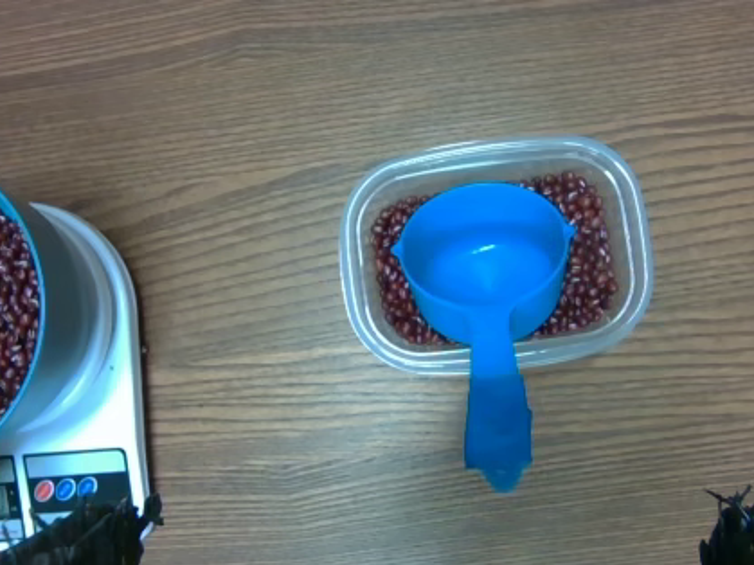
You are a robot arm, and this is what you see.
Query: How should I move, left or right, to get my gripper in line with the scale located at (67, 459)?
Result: Left.
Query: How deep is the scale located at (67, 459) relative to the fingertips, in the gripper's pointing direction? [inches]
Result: About 8.8 inches.
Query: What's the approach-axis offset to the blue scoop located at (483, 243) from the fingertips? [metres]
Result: About 0.249 metres.
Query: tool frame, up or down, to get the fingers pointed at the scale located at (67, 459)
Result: Down.
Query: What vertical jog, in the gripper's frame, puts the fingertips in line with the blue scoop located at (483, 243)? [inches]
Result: Down by 1.1 inches.
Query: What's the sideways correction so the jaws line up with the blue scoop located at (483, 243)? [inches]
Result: Right by 1.2 inches.
